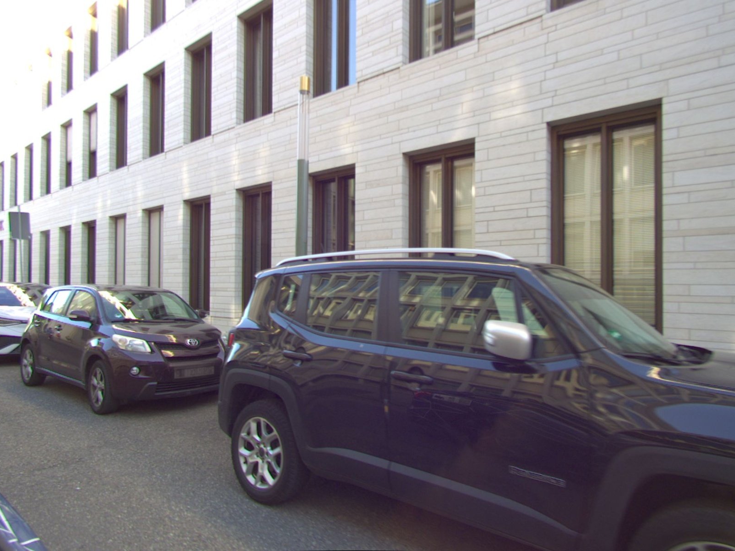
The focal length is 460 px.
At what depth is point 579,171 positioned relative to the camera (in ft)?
21.2

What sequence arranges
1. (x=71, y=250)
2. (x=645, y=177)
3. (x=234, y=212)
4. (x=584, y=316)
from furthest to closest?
(x=71, y=250), (x=234, y=212), (x=645, y=177), (x=584, y=316)

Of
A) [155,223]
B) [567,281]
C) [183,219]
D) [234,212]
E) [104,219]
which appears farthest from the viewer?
[104,219]

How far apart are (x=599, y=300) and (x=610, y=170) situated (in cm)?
472

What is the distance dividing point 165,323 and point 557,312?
524 centimetres

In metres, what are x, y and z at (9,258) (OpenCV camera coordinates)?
(-18.14, -0.85, 22.77)

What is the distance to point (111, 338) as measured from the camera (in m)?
5.21

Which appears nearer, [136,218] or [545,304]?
[545,304]

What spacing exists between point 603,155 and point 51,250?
20.6 metres

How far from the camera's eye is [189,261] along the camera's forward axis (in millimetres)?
12449

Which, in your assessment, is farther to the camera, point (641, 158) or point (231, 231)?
point (231, 231)

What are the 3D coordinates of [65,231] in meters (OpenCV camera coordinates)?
(-12.32, -1.76, 18.39)

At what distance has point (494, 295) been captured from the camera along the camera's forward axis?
2386 mm

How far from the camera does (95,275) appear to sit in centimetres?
1586

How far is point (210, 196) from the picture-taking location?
11740mm

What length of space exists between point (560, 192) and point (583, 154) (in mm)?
611

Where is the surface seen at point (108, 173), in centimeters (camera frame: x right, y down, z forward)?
(-879, -336, 1533)

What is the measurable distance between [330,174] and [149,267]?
7.74m

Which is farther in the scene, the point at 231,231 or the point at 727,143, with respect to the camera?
the point at 231,231

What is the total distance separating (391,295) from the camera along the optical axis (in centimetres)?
267

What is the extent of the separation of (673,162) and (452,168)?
3.18m

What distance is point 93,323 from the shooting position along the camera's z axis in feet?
18.4

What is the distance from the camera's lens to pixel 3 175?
964 inches
